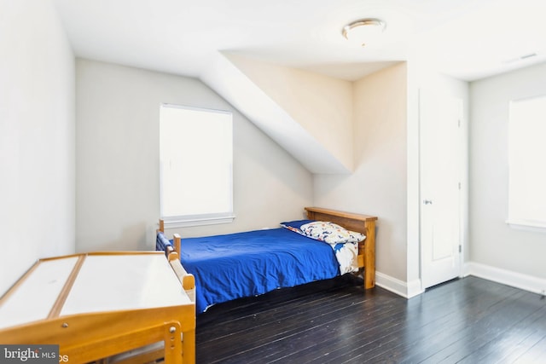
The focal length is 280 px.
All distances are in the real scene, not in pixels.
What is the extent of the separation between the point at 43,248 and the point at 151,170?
1458 millimetres

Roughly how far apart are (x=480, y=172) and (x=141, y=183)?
3919mm

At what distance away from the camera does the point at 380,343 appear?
2025mm

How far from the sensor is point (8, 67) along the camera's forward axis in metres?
1.16

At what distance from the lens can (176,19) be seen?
2049mm

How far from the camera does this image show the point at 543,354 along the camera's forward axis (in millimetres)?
1888

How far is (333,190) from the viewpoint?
145 inches

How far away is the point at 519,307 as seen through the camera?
8.39 feet

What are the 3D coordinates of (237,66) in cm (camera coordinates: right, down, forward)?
(-34, -110, 264)

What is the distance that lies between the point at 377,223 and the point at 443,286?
3.30ft

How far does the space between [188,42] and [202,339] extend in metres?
2.42

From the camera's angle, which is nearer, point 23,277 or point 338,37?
point 23,277

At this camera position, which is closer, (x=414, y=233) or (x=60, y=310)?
(x=60, y=310)

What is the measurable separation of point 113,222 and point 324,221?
8.09 feet

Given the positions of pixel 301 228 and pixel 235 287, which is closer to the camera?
pixel 235 287

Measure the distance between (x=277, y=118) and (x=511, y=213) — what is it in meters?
2.80

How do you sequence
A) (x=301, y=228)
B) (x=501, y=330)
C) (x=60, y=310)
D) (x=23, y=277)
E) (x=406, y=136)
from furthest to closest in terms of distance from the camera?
(x=301, y=228)
(x=406, y=136)
(x=501, y=330)
(x=23, y=277)
(x=60, y=310)

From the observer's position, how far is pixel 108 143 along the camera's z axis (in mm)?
2828

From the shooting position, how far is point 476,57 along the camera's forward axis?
270 cm

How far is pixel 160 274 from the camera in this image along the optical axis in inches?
58.6

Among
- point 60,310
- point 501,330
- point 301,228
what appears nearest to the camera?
point 60,310

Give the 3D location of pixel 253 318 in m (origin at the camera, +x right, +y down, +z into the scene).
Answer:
(-0.17, 1.18, 2.41)

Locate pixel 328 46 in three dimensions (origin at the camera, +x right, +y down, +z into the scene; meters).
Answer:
(0.50, -1.20, 2.47)
